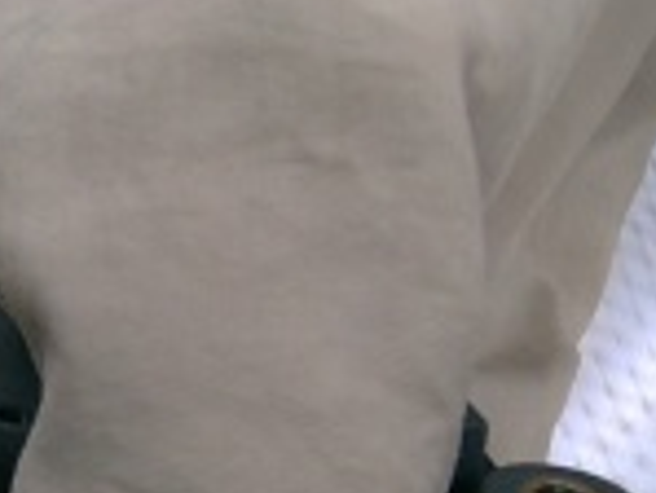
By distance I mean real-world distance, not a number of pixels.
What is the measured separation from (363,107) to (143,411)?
0.093 feet

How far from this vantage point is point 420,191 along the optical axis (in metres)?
0.077

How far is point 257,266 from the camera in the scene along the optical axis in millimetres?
71

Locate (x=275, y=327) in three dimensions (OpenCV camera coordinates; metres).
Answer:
(-0.004, 0.006, 0.070)

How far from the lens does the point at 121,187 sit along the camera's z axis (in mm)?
72

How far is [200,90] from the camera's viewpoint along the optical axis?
7.5 centimetres

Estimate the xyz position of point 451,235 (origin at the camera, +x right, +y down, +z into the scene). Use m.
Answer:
(0.009, -0.001, 0.078)

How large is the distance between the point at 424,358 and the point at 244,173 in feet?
0.064

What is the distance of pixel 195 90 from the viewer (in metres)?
0.074

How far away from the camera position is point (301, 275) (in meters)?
0.072

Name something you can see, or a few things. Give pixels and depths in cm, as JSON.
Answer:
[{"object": "beige cloth", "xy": [213, 266], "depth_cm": 7.1}]

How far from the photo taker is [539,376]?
0.548 ft

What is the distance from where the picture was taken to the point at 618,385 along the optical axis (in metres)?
0.194

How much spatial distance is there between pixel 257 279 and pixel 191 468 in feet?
0.048
